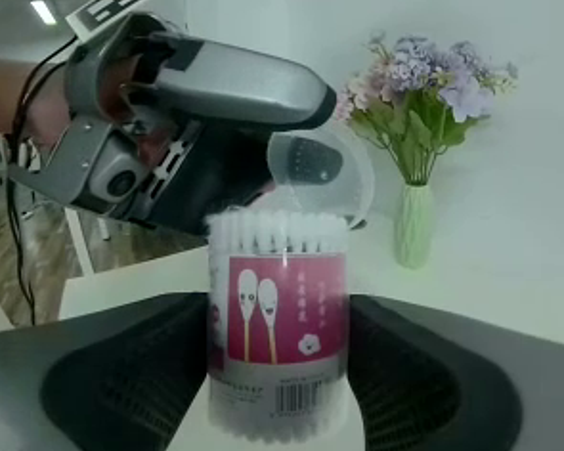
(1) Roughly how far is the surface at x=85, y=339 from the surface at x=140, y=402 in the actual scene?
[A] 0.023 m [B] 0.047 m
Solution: [A]
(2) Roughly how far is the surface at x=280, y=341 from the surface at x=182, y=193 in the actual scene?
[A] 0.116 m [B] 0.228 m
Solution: [A]
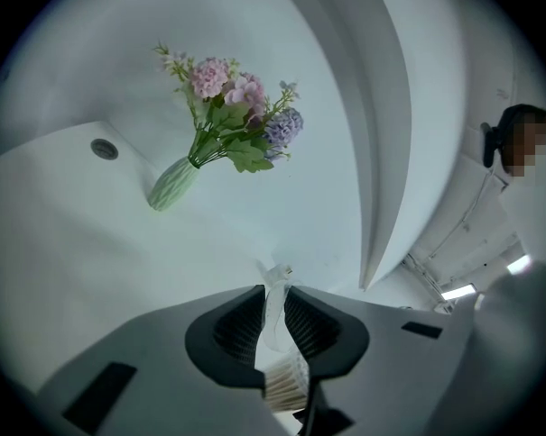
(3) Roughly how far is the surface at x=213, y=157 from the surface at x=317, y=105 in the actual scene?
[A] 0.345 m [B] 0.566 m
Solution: [A]
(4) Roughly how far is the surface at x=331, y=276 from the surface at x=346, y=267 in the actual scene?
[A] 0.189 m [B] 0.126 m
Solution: [A]
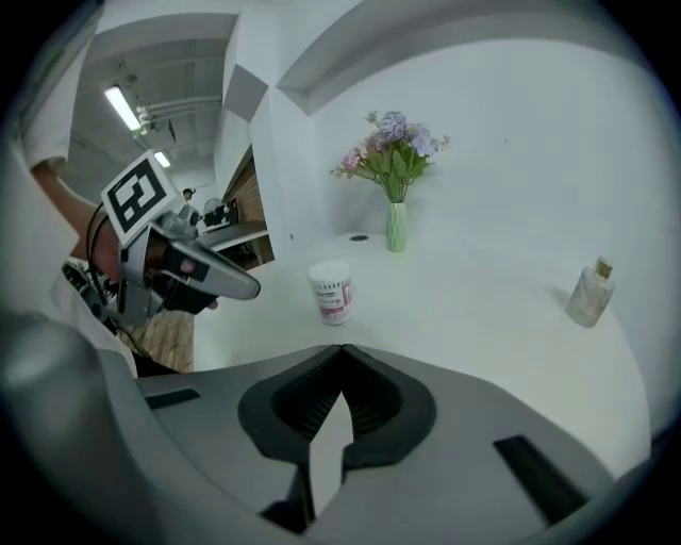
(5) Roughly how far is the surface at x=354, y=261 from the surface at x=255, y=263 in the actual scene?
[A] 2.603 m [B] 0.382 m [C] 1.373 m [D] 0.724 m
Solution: [A]
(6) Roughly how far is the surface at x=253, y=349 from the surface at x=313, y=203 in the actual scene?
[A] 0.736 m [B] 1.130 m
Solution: [A]
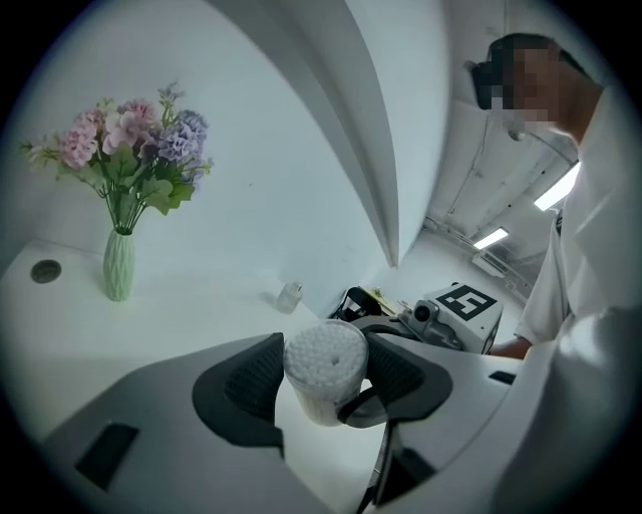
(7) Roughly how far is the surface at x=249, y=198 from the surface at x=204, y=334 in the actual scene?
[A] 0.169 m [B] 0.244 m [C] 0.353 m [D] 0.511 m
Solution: [C]
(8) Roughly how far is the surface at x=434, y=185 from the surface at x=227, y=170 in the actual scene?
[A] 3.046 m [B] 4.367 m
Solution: [A]
